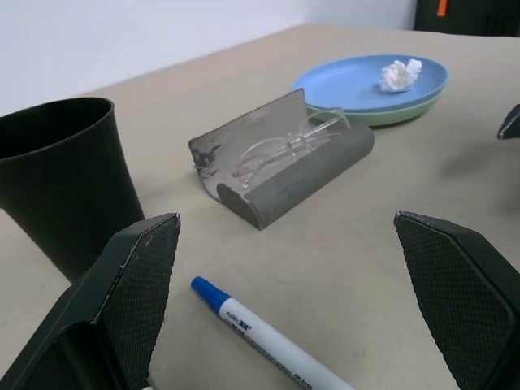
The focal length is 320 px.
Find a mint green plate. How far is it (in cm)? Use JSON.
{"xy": [383, 118], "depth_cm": 34.9}
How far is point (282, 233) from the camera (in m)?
0.246
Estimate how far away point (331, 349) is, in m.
0.167
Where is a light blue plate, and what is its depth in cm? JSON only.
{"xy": [345, 84], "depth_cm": 45.7}
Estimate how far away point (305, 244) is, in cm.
23.3
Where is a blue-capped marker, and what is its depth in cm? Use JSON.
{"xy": [289, 357], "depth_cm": 16.0}
